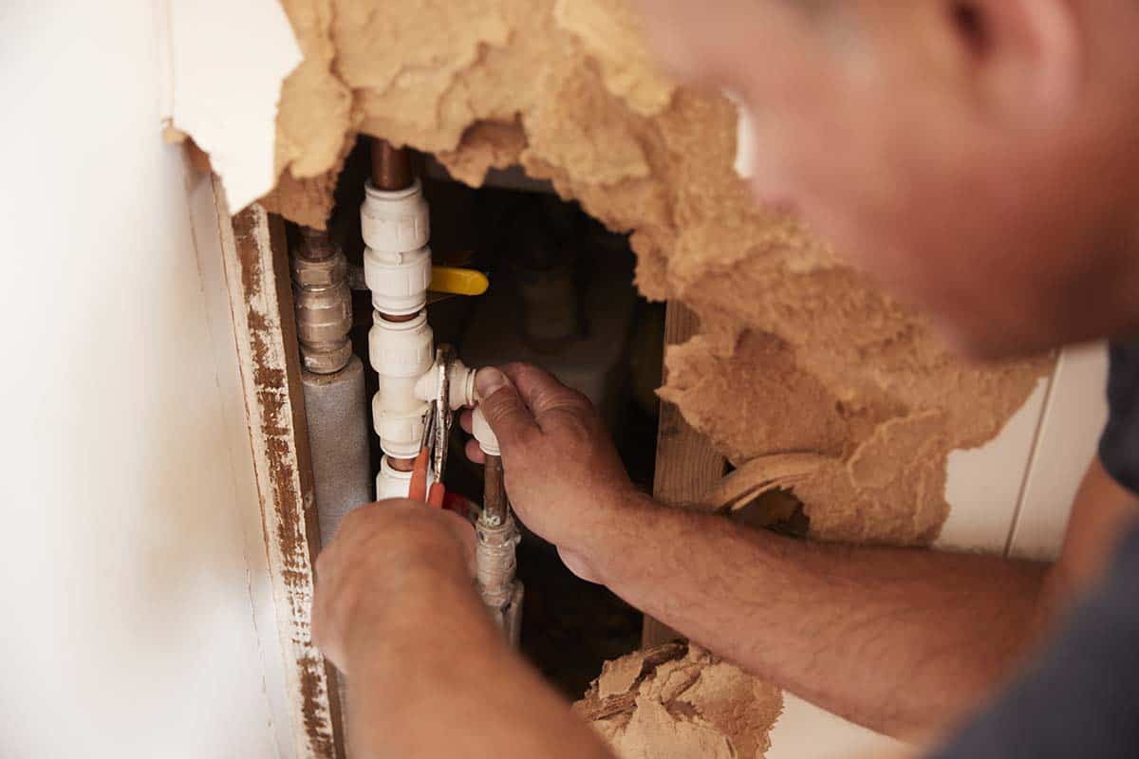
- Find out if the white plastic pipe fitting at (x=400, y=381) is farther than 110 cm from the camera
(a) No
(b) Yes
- a
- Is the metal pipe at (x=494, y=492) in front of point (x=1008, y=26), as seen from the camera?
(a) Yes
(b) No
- b
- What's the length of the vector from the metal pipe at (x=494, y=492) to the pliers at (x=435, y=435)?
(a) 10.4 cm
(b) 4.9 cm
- b
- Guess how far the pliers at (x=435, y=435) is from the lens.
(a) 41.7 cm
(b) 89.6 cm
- b
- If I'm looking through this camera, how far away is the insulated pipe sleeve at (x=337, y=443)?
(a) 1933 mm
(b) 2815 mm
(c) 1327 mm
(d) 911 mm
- d
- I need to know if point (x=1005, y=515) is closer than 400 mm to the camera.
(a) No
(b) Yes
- a
